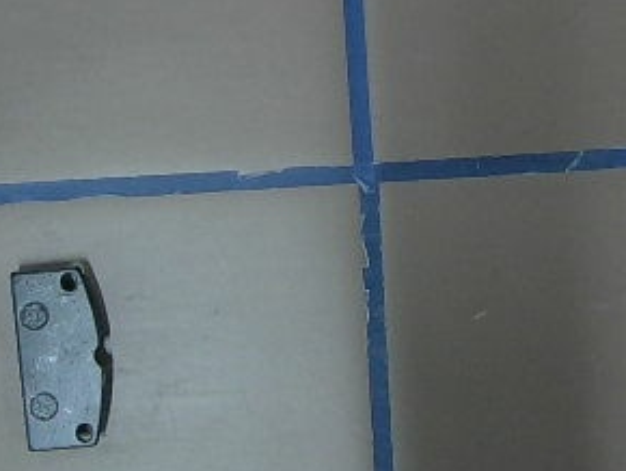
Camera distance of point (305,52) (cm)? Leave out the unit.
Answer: 48.8
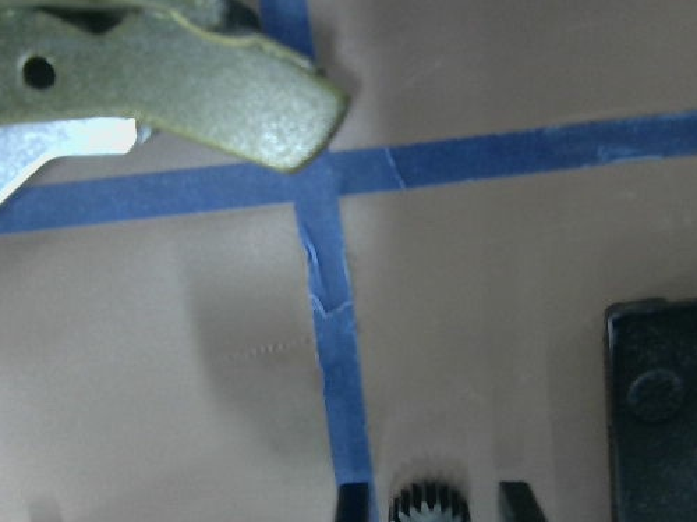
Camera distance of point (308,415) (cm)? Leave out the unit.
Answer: 16.3
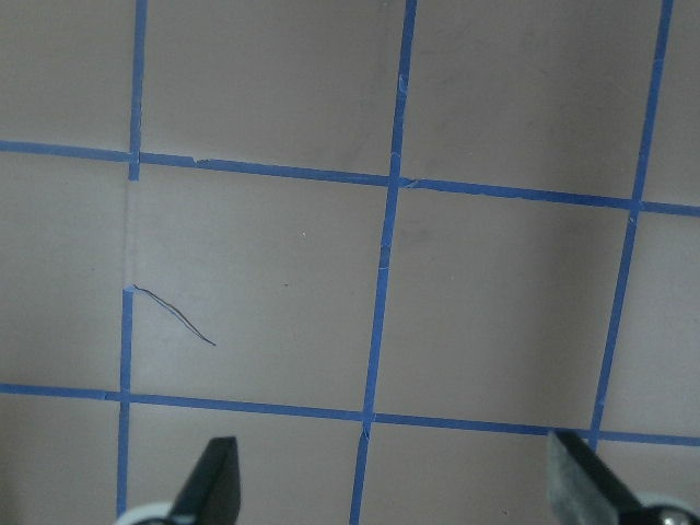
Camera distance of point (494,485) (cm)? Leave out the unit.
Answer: 53.7
